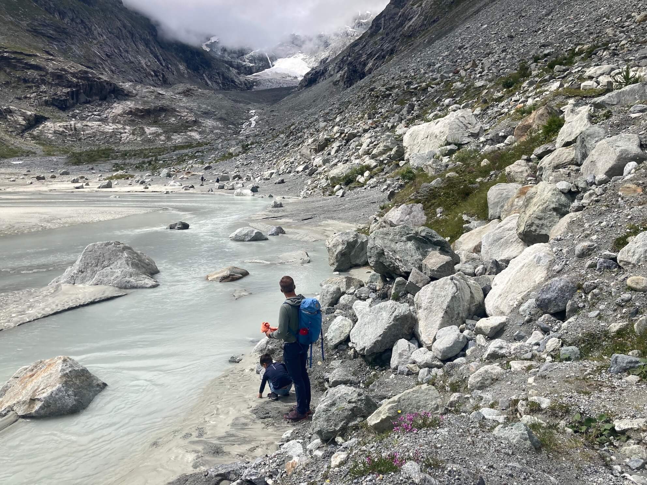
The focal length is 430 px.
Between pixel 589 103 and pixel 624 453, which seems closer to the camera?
pixel 624 453

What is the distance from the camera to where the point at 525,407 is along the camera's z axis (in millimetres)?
4805

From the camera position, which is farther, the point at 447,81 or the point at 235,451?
the point at 447,81

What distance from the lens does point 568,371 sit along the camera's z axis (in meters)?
5.40

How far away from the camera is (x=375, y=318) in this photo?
28.1 ft

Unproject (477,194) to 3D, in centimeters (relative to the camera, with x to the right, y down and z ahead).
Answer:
(585, -184, 1631)

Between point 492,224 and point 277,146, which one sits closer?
point 492,224

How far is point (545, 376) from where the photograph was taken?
17.8 feet

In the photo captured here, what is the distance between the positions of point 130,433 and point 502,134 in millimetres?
20297

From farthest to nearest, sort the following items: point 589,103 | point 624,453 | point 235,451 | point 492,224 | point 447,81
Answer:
point 447,81
point 589,103
point 492,224
point 235,451
point 624,453

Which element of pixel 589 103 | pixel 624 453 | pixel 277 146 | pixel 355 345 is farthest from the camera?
pixel 277 146

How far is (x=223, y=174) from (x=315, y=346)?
55.6 m

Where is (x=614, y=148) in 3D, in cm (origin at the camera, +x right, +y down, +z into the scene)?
(686, -221, 1012)

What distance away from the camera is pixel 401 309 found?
8.34 m

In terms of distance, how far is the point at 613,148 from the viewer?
1016cm

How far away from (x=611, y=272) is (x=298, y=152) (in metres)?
48.5

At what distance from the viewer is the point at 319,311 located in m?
7.07

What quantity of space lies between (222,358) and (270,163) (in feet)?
170

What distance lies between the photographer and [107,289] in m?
14.3

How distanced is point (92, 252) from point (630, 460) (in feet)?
52.5

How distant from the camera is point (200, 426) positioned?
700cm

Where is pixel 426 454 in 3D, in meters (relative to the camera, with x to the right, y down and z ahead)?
(1.01, 2.08, 4.21)

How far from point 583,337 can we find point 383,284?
618cm
